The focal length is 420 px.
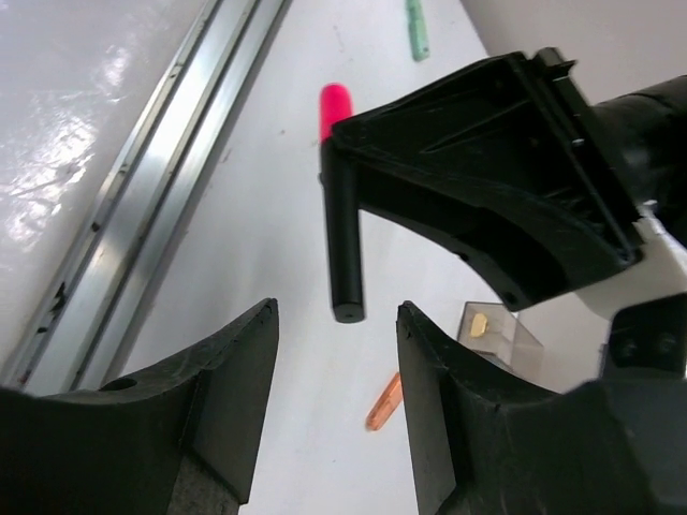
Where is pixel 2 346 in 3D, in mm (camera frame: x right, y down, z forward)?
(-203, 53, 241)

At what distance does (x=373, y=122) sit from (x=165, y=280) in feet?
0.720

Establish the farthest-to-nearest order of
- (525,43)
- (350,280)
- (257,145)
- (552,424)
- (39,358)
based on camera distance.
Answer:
(525,43), (257,145), (39,358), (350,280), (552,424)

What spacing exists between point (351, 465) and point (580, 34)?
2.518 ft

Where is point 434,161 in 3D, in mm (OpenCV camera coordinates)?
(32, -37, 168)

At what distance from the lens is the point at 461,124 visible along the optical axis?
0.175m

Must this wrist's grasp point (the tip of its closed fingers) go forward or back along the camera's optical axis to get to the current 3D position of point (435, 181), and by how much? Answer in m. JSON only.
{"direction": "forward", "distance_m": 0.020}

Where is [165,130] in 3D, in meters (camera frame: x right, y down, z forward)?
(-0.141, -0.094, 0.315)

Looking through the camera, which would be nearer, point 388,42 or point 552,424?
point 552,424

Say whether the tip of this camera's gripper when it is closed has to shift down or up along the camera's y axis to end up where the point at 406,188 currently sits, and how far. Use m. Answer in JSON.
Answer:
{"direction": "up", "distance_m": 0.048}

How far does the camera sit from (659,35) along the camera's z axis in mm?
681

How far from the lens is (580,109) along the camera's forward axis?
0.561 feet

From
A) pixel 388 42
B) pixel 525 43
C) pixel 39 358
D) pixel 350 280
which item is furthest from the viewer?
pixel 525 43

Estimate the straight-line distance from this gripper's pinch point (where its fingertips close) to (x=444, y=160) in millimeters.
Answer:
73

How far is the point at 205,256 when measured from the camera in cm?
34.0

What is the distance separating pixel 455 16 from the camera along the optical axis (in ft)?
2.128

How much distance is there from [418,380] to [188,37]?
333 mm

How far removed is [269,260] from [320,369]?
131mm

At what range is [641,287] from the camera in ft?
0.580

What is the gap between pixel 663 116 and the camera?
7.44 inches

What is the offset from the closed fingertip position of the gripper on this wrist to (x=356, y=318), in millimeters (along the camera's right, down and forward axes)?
(7, 5, 9)

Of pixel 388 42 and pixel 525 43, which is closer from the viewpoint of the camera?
pixel 388 42

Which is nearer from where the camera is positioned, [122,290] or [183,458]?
[183,458]

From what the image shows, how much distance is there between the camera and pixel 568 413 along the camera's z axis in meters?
0.037

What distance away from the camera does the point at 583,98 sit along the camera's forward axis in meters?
0.173

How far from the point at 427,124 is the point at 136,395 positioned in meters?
0.147

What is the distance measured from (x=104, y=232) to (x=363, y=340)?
0.296m
